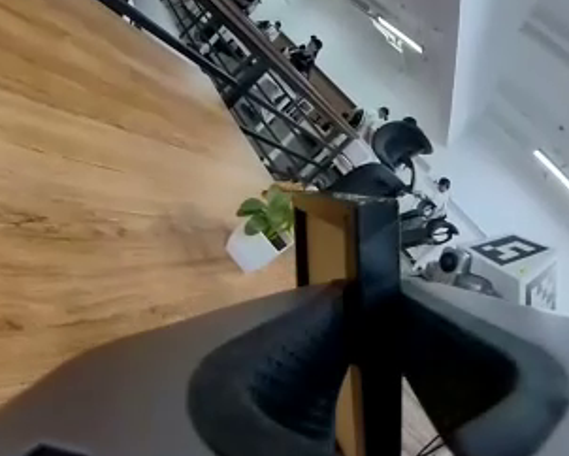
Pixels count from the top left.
the spot at pixel <236, 285> or the spot at pixel <532, 76> farther away: the spot at pixel <532, 76>
the spot at pixel <338, 36> depth: 16 feet
sensor-to-spot at pixel <364, 83> distance: 16 feet
camera-to-spot at pixel <134, 285> distance: 1 foot
the spot at pixel <502, 19> camera range: 6 feet
